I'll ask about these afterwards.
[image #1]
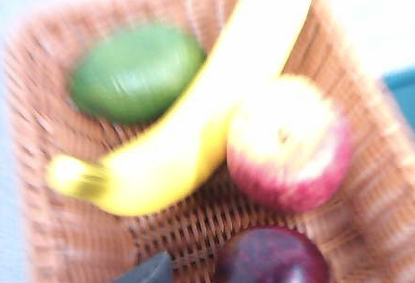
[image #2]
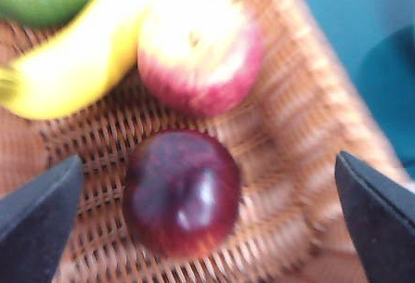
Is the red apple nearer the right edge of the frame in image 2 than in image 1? no
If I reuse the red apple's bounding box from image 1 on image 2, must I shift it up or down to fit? up
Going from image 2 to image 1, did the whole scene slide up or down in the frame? down
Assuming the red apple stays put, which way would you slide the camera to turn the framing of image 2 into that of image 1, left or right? left
